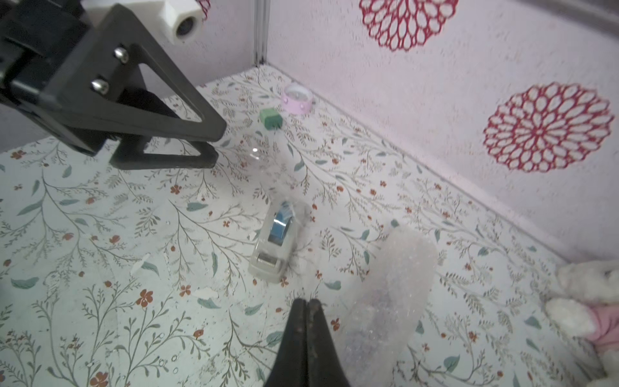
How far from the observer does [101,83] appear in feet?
0.373

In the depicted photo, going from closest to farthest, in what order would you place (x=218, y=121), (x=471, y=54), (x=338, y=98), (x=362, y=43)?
(x=218, y=121) → (x=471, y=54) → (x=362, y=43) → (x=338, y=98)

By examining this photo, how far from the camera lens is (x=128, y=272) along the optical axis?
29.1cm

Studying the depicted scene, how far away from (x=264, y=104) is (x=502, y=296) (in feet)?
2.072

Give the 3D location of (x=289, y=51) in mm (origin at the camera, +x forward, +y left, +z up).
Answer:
(674, 55, 402)

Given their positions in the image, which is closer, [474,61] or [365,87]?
[474,61]

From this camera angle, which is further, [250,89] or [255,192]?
[250,89]

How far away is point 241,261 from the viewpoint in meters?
0.330

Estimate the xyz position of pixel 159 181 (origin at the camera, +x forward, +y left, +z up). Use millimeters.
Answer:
(380, 259, 14)

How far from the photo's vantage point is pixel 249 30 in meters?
0.663

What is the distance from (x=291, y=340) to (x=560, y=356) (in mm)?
532

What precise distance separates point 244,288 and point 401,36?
0.577m

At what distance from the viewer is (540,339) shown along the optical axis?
35.4 centimetres

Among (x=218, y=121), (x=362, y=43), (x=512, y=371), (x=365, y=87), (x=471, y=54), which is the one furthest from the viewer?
(x=365, y=87)

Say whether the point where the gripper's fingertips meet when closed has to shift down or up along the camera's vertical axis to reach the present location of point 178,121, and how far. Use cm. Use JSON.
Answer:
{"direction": "up", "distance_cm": 9.1}

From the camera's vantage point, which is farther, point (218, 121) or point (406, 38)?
point (406, 38)

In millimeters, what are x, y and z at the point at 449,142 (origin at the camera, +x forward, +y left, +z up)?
(538, -356, 109)

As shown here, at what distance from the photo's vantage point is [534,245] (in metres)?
0.479

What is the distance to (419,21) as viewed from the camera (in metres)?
0.459

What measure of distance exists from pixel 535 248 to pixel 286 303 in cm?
55.5

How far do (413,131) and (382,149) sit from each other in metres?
0.099

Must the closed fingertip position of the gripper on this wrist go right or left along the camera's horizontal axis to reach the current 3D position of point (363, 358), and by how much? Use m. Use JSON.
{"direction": "right", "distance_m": 0.063}

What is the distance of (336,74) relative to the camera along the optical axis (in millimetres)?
622

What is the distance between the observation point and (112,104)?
0.379 ft

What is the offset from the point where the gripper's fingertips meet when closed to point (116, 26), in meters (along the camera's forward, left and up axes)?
(0.022, 0.105, 0.133)

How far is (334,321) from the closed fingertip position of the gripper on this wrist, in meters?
0.249

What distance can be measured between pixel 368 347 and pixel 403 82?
1.741 ft
